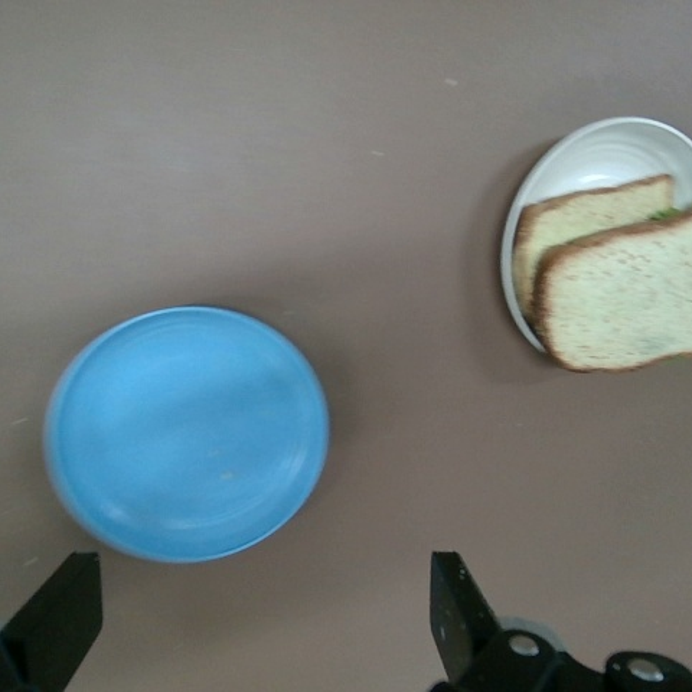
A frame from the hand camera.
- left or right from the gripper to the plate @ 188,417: left
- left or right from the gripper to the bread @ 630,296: right
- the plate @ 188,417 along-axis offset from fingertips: 25.7 centimetres
